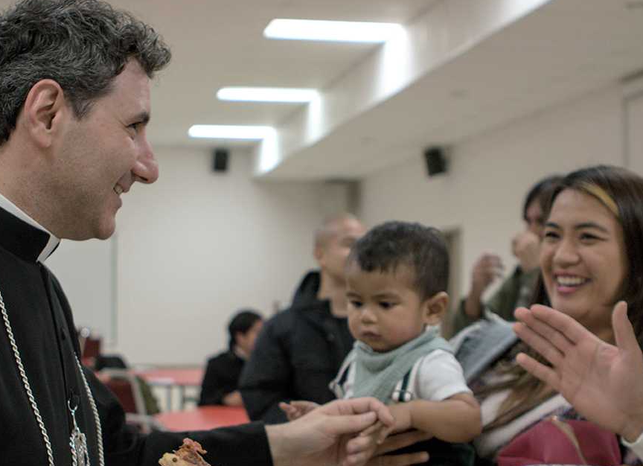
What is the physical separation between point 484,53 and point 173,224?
8.63m

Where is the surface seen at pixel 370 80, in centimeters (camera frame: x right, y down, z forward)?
(51, -156, 868)

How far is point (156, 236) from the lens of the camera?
1425cm

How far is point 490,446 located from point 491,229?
809cm

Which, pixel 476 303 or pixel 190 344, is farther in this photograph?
pixel 190 344

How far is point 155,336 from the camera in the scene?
1420cm

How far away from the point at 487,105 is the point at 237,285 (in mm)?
7167

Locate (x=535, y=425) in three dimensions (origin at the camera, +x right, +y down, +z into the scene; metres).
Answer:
(0.44, 0.40, 1.70)

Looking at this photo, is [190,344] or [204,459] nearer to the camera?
[204,459]

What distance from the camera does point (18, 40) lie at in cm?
130

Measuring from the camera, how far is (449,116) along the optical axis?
30.0 ft

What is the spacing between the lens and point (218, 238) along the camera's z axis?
1460 centimetres

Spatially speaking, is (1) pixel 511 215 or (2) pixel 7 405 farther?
(1) pixel 511 215

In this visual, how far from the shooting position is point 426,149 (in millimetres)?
11198

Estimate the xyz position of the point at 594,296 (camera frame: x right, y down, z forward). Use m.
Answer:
(0.58, 0.13, 1.74)

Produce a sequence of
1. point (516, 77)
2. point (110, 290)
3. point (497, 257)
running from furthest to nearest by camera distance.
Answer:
point (110, 290) > point (516, 77) > point (497, 257)

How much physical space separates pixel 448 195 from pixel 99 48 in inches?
388

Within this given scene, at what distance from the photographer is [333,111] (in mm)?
9944

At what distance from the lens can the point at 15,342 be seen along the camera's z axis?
4.20 feet

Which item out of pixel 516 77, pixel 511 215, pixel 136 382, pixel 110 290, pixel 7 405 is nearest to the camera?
pixel 7 405

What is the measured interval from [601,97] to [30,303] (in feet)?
23.8

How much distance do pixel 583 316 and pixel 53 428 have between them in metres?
1.09

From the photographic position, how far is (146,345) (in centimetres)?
1417
